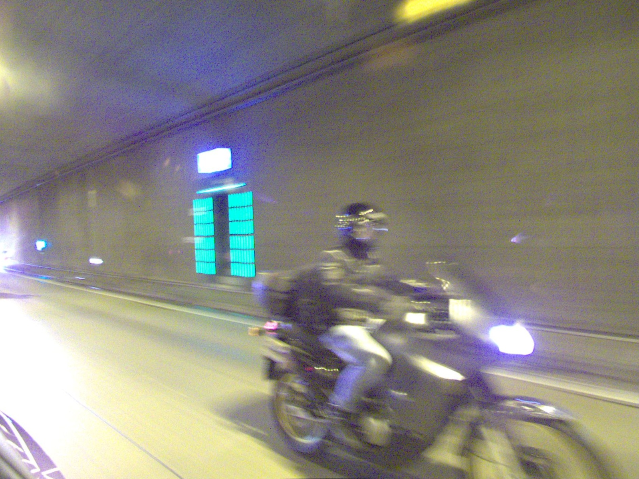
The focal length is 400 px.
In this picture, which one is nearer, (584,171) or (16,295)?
(584,171)

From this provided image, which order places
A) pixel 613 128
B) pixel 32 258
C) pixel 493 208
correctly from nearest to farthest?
pixel 613 128 < pixel 493 208 < pixel 32 258

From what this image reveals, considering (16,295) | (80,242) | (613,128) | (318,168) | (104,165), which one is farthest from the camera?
(80,242)

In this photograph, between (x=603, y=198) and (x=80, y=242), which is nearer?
(x=603, y=198)

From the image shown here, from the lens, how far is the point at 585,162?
17.1ft

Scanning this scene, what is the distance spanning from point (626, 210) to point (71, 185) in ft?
71.8

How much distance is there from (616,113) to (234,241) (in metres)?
9.29

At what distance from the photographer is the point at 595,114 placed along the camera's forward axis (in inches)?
201

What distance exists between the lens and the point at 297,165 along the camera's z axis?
890cm

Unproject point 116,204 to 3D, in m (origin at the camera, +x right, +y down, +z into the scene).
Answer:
(-7.97, -1.34, 15.98)

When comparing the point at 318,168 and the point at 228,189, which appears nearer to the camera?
the point at 318,168

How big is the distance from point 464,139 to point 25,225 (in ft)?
99.4

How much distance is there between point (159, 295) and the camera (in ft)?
37.0

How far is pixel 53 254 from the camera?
22513 millimetres

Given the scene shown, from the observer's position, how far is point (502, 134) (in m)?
5.90

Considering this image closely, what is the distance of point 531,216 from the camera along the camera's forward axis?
5.71 metres

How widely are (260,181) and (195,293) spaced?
3.38 m

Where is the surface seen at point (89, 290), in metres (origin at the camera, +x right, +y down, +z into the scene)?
(-7.11, 1.55, 12.64)

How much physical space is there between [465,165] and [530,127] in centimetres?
107

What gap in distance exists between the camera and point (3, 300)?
35.1ft

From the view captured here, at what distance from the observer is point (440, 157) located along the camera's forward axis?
6.57 m

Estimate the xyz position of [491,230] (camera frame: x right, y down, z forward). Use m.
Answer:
(2.68, -0.13, 6.11)

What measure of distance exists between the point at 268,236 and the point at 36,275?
1550cm
